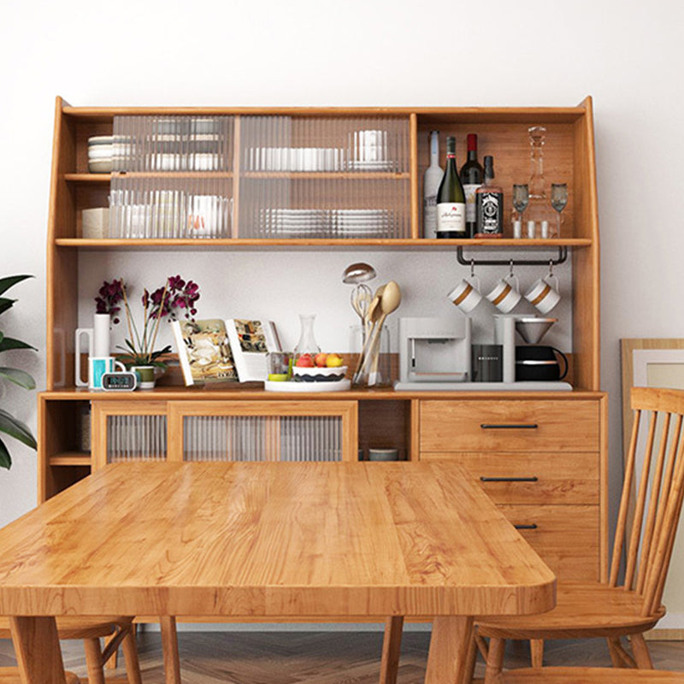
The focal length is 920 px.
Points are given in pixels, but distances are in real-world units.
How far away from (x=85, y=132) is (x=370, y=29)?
4.09 feet

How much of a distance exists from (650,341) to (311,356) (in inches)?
54.8

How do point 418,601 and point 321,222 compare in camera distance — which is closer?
point 418,601

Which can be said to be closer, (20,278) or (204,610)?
(204,610)

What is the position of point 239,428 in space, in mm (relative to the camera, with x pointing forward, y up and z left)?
(3375, -318, 374)

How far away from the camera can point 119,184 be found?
11.6 ft

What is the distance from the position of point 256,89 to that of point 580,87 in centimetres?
134

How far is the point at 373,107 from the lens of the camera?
141 inches

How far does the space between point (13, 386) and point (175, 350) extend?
0.68 m

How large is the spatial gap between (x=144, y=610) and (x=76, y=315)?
2.82 metres

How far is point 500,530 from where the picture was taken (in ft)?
4.85

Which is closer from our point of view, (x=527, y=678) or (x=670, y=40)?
(x=527, y=678)

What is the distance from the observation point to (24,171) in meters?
3.80

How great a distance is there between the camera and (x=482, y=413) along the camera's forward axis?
333cm

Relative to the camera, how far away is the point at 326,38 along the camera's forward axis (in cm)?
381

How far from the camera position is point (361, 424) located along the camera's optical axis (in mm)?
3754

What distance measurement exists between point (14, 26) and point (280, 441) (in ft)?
6.77

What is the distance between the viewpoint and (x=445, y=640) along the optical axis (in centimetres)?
142

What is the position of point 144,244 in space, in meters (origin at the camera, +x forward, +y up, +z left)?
(3.45, 0.37, 0.74)

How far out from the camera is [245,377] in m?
3.61

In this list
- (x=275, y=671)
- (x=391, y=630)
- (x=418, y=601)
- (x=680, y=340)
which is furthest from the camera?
(x=680, y=340)

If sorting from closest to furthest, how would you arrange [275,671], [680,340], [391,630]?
[391,630]
[275,671]
[680,340]

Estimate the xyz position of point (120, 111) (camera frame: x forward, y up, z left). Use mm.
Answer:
(3520, 879, 847)
